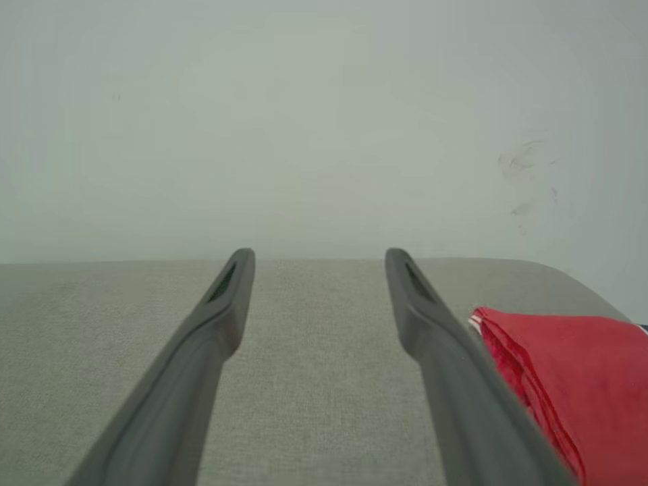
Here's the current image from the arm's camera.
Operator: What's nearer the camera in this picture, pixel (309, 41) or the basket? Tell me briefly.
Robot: No basket in view, so I can't say.
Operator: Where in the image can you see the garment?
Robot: (601, 385)
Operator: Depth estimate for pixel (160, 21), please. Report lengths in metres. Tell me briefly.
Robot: From where the picture was taken, pixel (160, 21) is about 0.537 m away.
